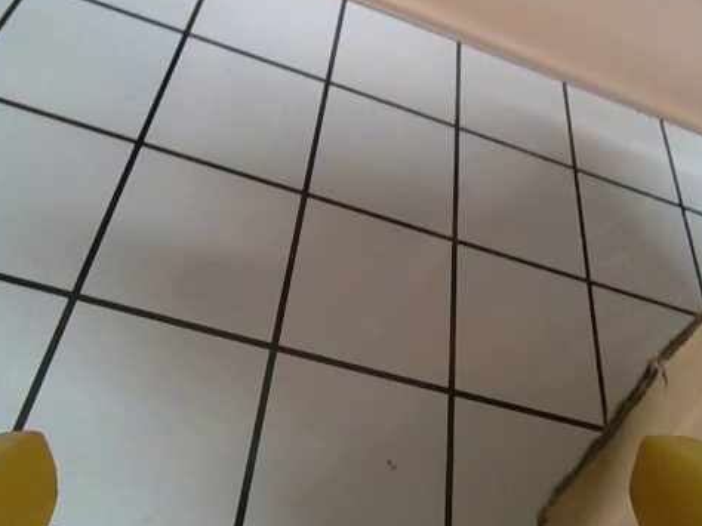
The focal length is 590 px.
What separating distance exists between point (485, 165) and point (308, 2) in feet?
0.600

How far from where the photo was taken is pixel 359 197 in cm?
36.4

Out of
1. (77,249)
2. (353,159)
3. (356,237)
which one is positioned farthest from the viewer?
(353,159)

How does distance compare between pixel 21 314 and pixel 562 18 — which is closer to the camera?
pixel 21 314

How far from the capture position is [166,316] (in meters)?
0.287

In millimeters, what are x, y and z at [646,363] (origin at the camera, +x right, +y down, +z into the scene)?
(188, 64, 378)

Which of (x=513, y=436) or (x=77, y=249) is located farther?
(x=513, y=436)

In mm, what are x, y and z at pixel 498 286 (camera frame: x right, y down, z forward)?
(92, 15, 368)

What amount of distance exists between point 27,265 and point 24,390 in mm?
61

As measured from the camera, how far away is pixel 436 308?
344 mm

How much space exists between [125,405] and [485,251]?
0.761 feet

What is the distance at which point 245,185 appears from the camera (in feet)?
1.113

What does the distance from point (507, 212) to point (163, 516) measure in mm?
281

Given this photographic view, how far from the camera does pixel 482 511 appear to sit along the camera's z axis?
29.4 centimetres

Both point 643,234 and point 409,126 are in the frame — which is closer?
point 409,126

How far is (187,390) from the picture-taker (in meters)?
0.273

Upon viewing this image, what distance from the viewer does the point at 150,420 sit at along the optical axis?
0.858ft

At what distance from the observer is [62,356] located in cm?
26.1

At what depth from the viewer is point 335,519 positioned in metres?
0.269

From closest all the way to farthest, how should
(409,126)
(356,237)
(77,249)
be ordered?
(77,249), (356,237), (409,126)

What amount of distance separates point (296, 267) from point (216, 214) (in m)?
0.054

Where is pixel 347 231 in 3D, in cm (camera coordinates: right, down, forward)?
(-0.2, -1.9, 34.9)

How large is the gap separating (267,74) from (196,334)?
0.627ft
